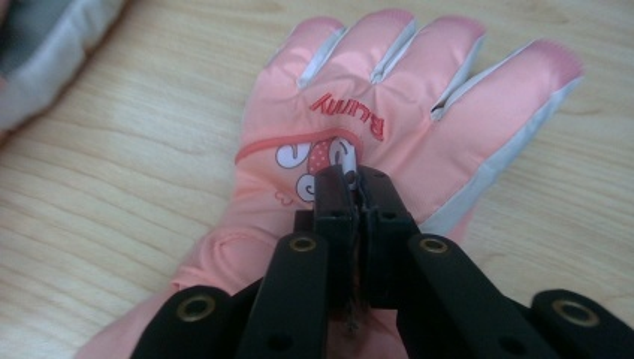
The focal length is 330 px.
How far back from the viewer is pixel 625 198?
158 millimetres

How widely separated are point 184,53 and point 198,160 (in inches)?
2.36

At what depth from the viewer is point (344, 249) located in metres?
0.079

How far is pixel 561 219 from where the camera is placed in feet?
0.494

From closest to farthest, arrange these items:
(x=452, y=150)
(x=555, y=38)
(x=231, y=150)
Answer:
(x=452, y=150) → (x=231, y=150) → (x=555, y=38)

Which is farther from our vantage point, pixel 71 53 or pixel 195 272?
pixel 71 53

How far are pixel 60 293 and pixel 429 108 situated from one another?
0.513 ft

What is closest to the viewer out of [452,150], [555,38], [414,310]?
[414,310]

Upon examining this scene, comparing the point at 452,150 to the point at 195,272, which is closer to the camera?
the point at 195,272

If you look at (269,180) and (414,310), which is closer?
(414,310)

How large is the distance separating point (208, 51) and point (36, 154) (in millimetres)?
87

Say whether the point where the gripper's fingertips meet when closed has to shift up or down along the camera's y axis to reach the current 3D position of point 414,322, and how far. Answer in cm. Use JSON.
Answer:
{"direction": "down", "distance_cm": 2.3}

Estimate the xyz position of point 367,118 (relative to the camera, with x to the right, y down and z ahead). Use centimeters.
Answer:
(2.0, -2.4, 13.0)

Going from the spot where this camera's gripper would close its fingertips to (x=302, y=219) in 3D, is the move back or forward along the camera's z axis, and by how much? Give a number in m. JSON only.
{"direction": "back", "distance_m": 0.021}

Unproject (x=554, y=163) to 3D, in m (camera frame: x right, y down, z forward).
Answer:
(0.119, -0.008, 0.162)

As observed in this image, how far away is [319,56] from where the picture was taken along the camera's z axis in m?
0.148

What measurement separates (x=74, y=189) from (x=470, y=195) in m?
0.157

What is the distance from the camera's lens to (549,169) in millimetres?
161

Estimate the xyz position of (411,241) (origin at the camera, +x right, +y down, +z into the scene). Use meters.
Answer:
(0.021, 0.014, 0.072)

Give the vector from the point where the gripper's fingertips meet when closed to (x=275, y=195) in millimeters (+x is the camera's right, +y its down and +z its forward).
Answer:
(-24, -1, 9)

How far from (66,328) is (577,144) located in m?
0.241

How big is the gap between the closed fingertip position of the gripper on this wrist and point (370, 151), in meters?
0.026

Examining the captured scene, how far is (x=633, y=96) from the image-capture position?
0.182 m

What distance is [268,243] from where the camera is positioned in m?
0.105

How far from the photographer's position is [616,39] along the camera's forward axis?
19.8 centimetres

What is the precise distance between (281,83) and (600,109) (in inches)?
6.87

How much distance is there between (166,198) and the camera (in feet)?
0.439
